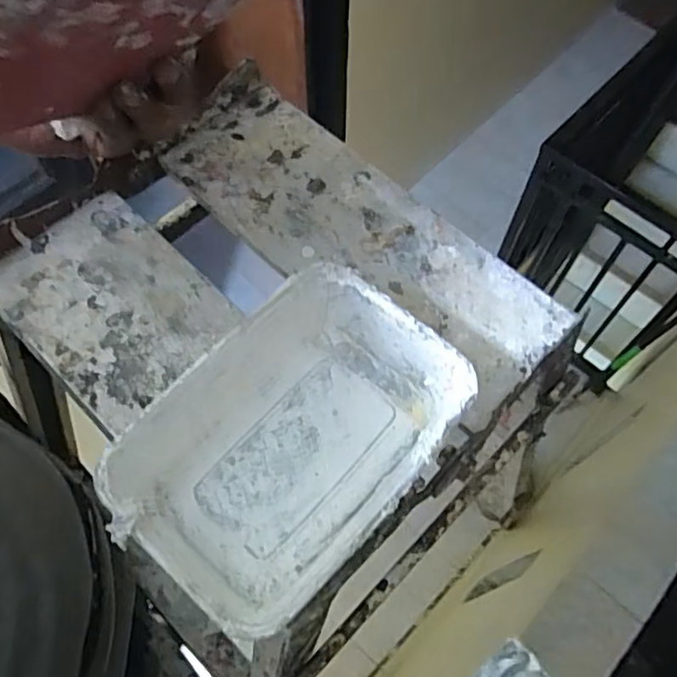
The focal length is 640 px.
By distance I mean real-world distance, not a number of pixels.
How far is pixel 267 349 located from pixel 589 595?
957 millimetres

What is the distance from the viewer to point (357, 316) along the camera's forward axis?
14.38 inches

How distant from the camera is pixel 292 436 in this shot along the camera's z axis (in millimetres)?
354

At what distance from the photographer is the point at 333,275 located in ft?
1.15

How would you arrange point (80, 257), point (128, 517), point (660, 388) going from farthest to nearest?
point (660, 388), point (80, 257), point (128, 517)

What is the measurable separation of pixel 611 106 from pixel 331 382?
86.69 inches

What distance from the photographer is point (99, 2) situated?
0.25 metres

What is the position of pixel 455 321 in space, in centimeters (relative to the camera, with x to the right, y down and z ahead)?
(7.1, -1.1, 39.1)

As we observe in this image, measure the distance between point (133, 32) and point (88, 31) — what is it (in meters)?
0.03

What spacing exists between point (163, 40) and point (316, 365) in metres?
0.19

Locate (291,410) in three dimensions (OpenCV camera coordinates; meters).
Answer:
(-0.027, 0.041, 0.361)

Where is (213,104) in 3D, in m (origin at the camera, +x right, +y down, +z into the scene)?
(-0.088, -0.164, 0.448)

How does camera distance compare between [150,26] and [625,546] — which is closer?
[150,26]

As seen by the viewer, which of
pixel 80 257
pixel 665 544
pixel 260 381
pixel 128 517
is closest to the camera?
pixel 128 517

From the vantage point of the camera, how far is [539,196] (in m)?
2.19

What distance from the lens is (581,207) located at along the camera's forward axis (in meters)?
2.19

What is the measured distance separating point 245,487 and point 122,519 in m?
0.07

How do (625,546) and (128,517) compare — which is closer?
(128,517)

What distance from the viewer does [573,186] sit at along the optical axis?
2.15 meters

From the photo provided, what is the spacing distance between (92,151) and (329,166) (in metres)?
0.15

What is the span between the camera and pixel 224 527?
33.1 centimetres

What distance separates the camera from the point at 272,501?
1.108 ft

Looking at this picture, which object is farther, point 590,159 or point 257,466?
point 590,159
